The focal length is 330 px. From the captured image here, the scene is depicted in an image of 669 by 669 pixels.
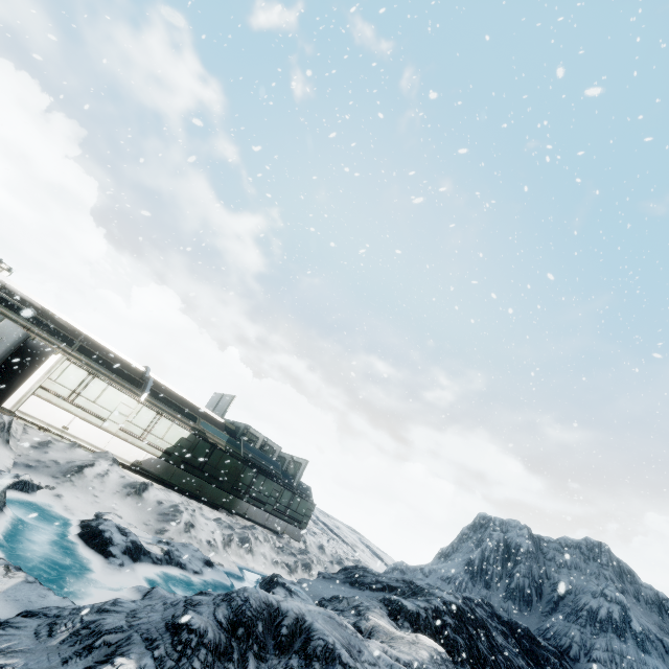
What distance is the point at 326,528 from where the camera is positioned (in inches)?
1690

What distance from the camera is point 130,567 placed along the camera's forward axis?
25.0ft

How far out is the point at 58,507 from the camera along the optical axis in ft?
30.4

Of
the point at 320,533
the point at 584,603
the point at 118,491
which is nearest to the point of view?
the point at 118,491

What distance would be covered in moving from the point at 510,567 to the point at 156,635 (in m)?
34.7

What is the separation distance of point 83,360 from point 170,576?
11.0 metres

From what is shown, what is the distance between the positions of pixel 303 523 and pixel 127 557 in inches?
689

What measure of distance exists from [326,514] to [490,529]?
3218cm

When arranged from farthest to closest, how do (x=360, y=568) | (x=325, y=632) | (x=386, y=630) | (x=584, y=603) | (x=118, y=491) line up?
(x=584, y=603) → (x=360, y=568) → (x=118, y=491) → (x=386, y=630) → (x=325, y=632)

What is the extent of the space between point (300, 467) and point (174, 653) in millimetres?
21590

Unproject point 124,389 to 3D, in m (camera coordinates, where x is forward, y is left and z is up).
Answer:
(16.28, 10.20, -2.67)

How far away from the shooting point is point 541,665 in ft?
59.0

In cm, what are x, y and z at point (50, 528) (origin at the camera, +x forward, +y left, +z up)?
(830, 704, -481)

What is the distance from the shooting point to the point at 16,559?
612 centimetres

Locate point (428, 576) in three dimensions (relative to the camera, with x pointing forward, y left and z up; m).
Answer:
(30.62, -8.57, -22.16)

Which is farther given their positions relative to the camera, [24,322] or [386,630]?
[24,322]

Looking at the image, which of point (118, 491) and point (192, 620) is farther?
point (118, 491)

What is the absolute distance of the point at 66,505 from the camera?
957 cm

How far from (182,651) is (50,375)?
14.9 meters

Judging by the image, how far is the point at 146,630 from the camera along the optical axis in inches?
149

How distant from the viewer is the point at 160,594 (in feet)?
21.5

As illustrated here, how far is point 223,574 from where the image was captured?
11.1m

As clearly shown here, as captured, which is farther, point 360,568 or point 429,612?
point 360,568
